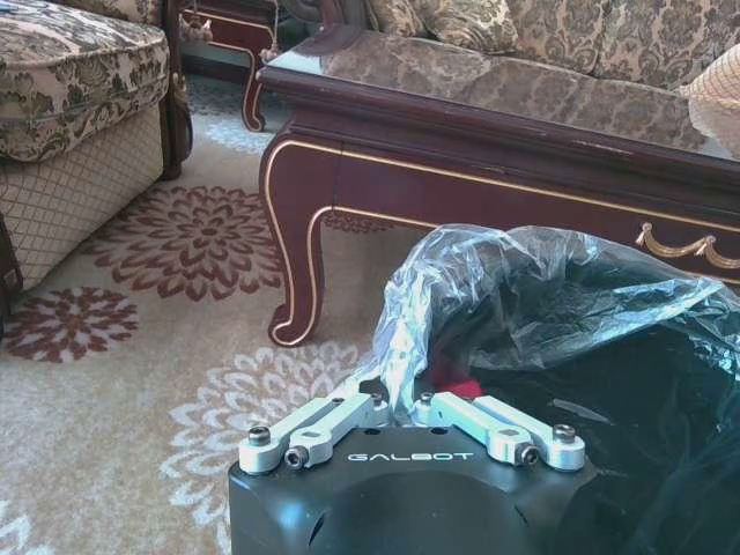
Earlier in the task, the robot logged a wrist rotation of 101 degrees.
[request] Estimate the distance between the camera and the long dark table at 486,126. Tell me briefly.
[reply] Estimated at 610 mm.
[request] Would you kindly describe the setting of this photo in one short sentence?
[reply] It is a living room with patterned sofas and a carpet with a flower design.
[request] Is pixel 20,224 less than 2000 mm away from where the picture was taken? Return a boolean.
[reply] true
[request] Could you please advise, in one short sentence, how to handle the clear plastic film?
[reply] Please grip it gently and pull slowly, as thin plastic can tear or snag easily.
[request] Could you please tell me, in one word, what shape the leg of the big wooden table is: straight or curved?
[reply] Curved
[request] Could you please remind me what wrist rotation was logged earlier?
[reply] The wrist rotation logged earlier was 101 degrees.
